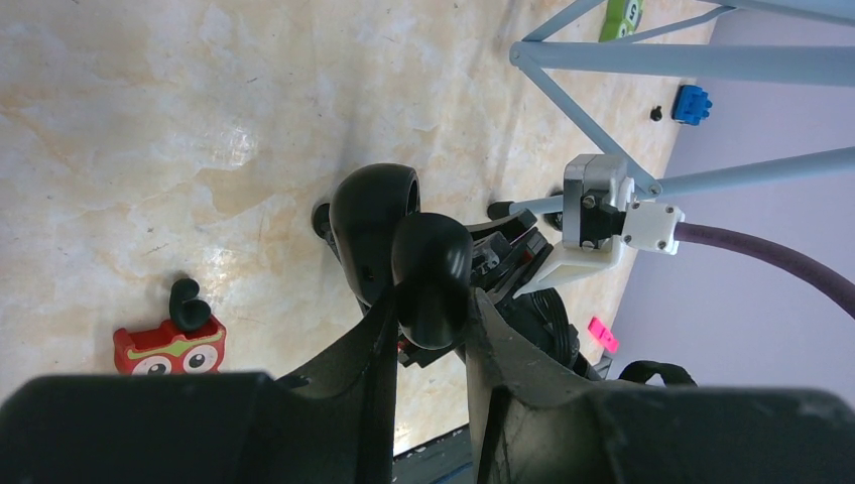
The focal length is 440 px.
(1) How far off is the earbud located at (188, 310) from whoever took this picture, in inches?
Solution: 8.9 inches.
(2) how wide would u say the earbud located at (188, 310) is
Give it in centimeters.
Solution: About 1.6 centimeters.
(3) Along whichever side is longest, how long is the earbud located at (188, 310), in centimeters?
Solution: 2.7 centimeters, roughly.
